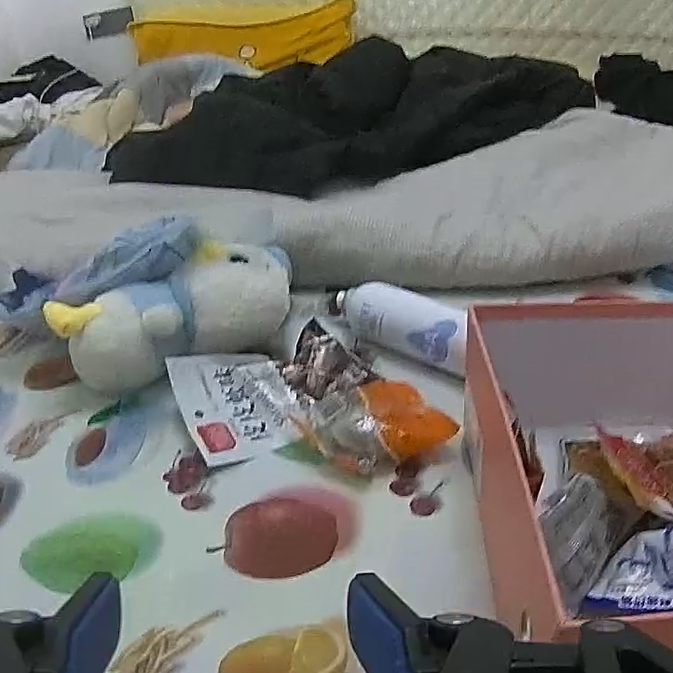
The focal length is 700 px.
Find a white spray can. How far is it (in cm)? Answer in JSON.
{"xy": [409, 325], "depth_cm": 62.2}
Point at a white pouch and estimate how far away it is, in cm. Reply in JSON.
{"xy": [232, 405], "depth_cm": 60.7}
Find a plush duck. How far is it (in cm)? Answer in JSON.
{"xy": [167, 311], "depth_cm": 62.2}
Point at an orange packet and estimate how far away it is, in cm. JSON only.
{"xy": [400, 423], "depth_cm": 52.6}
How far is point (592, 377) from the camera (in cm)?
50.3
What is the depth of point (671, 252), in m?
0.666
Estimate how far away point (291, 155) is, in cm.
86.9
